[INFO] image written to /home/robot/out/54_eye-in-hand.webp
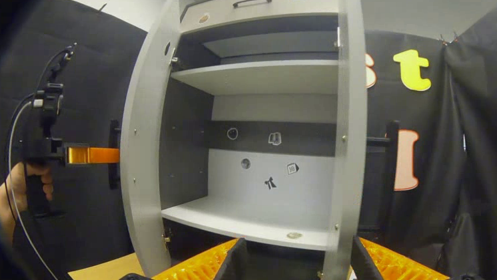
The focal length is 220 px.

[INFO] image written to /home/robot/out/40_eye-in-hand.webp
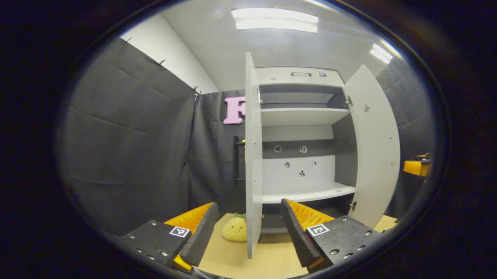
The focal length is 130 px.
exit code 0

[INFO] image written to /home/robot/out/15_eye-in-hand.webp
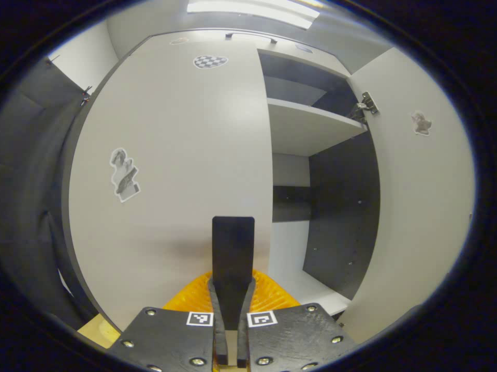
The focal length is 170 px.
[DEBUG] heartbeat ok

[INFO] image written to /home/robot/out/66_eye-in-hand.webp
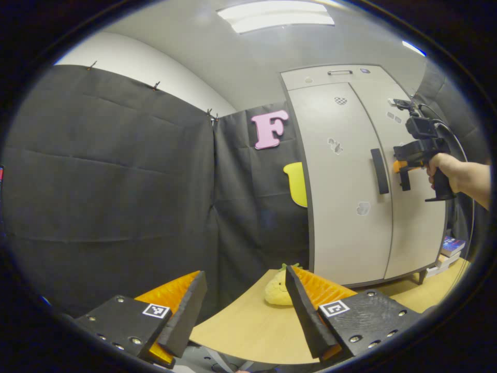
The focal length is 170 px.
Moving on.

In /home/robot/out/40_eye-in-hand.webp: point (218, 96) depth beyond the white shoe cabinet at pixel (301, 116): 0.682m
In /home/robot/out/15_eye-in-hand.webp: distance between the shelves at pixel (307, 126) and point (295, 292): 0.495m
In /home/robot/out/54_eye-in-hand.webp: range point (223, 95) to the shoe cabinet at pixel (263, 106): 0.193m
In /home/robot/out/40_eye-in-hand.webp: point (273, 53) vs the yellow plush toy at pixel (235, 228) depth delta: 1.215m
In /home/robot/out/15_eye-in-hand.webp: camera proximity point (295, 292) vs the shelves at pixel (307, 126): the shelves at pixel (307, 126)
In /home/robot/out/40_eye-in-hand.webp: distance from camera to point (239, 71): 2.436m
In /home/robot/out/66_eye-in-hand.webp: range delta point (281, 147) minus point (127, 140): 0.480m
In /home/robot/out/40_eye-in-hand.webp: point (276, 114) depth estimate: 0.595m
